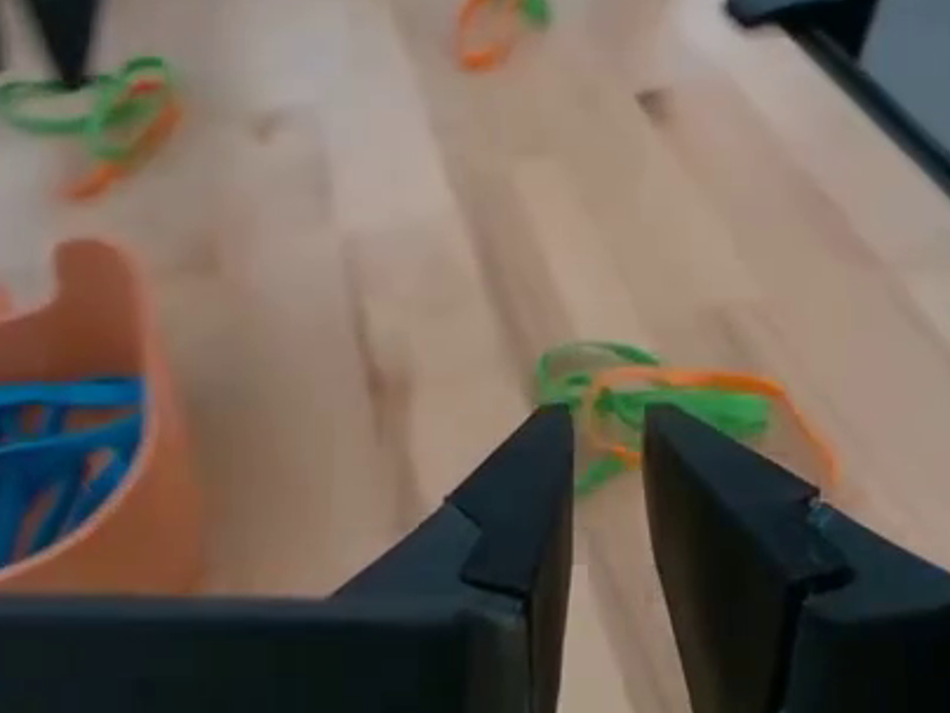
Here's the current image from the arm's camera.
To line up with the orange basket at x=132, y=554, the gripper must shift left.
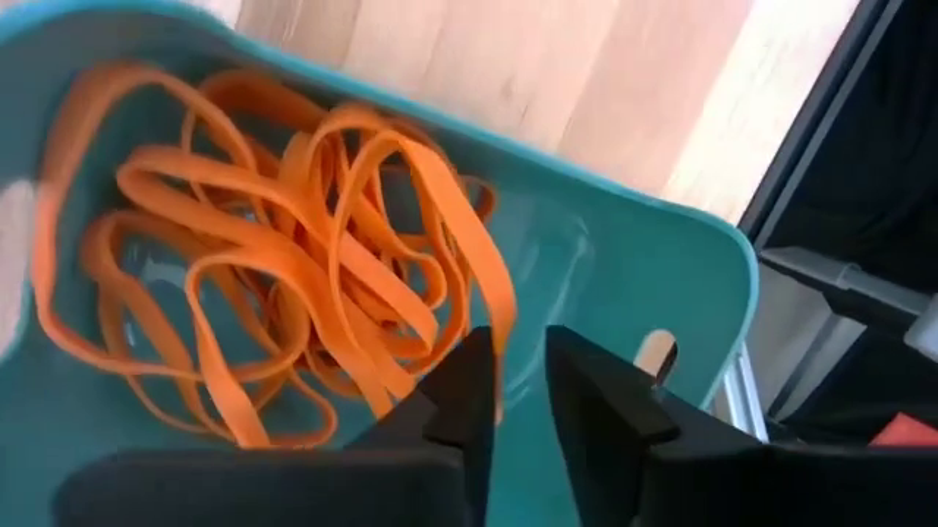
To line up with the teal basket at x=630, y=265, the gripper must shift right.
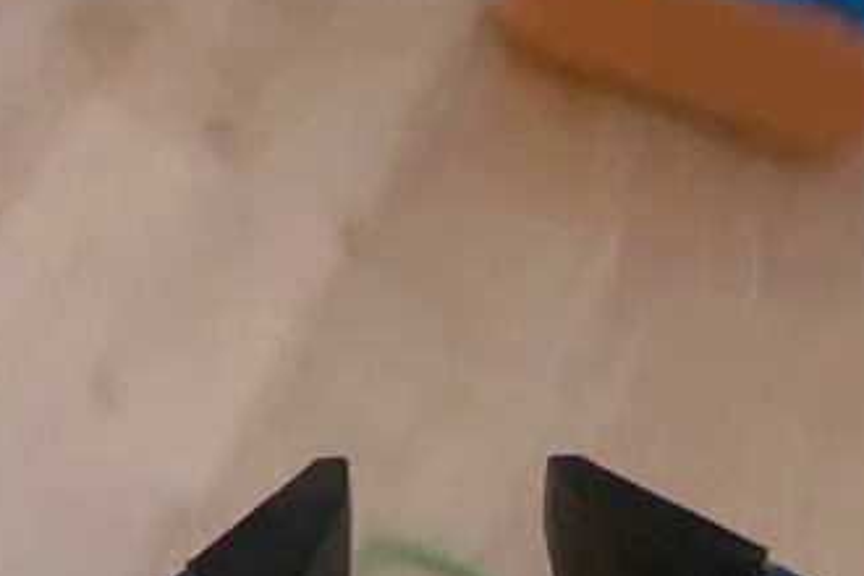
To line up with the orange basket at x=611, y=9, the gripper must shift right.
